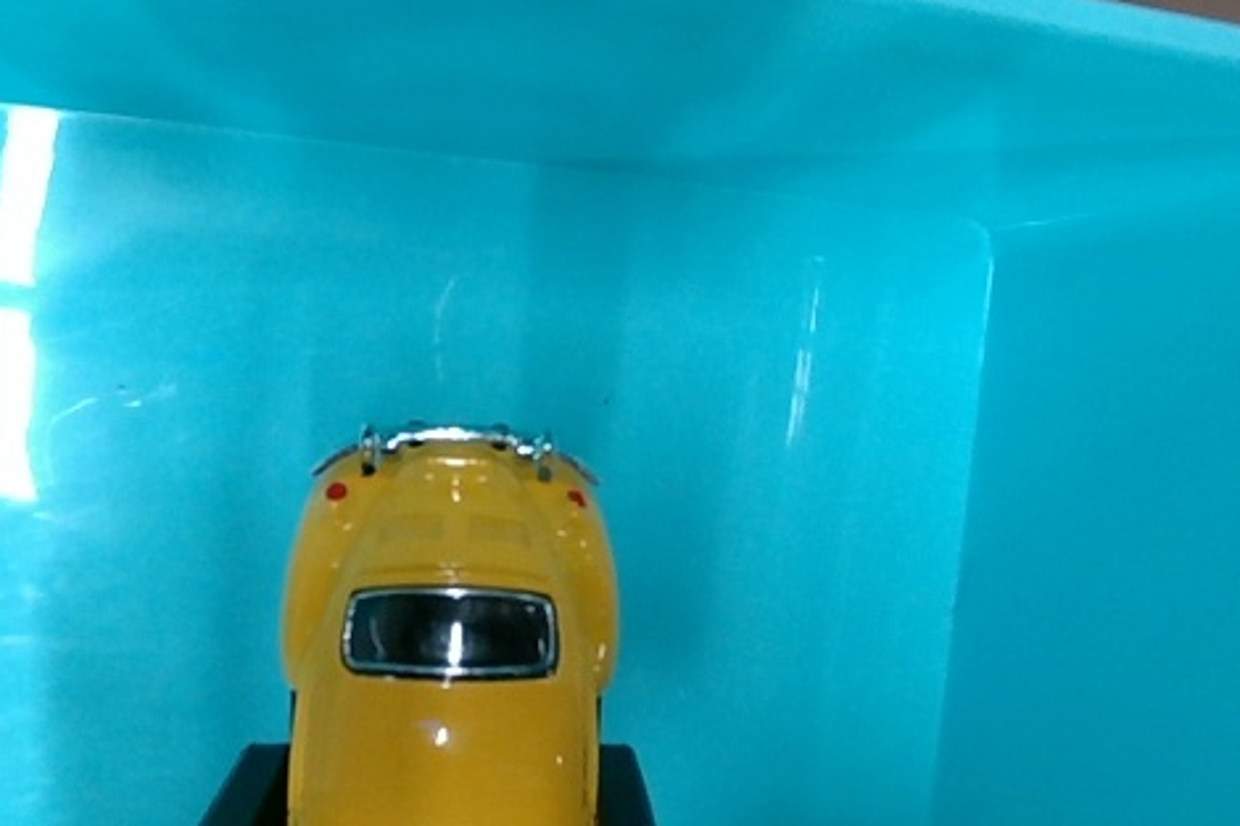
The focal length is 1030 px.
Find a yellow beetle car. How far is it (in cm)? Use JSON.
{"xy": [449, 608], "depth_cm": 12.8}
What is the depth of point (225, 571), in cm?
20.0
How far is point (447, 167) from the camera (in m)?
0.20
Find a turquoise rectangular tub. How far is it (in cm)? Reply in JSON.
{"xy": [114, 154], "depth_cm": 18.4}
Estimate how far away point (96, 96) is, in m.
0.17
